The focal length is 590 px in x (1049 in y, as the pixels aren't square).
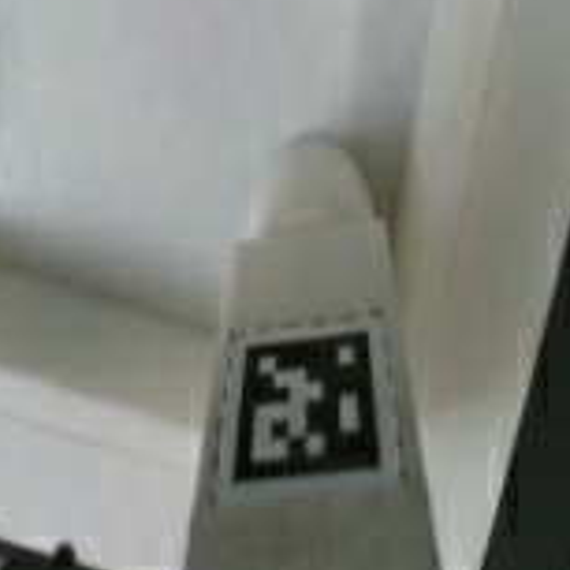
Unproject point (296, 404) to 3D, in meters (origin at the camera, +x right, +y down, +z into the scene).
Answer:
(0.002, 0.010, 0.089)

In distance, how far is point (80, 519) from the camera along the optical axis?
14.0 centimetres

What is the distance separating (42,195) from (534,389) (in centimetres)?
13.2

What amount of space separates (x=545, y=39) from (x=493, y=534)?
9.3 centimetres

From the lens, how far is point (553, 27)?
0.357 ft

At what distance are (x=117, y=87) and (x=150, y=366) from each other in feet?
0.127

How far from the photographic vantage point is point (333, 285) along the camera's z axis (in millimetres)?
106

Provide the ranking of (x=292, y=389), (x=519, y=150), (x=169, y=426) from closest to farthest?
(x=292, y=389) < (x=519, y=150) < (x=169, y=426)

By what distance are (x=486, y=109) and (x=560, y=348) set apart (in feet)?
0.206

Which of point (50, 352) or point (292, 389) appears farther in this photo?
point (50, 352)

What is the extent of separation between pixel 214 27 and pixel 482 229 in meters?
0.065

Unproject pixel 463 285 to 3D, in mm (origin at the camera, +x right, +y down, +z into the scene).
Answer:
(37, 0, 122)

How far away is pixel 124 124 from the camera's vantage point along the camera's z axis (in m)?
0.143

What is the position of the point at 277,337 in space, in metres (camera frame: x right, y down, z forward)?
(-0.001, 0.005, 0.099)

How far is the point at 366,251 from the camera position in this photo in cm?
11.1

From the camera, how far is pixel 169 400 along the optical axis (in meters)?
0.138

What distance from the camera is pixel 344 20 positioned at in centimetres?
13.6

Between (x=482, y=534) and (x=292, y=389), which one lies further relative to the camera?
(x=482, y=534)

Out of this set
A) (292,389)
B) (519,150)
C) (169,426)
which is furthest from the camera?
(169,426)

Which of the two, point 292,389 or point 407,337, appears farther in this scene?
point 407,337

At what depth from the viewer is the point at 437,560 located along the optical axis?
7.1 cm

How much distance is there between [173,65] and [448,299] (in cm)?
7.0

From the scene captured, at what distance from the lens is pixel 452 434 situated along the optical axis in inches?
5.13
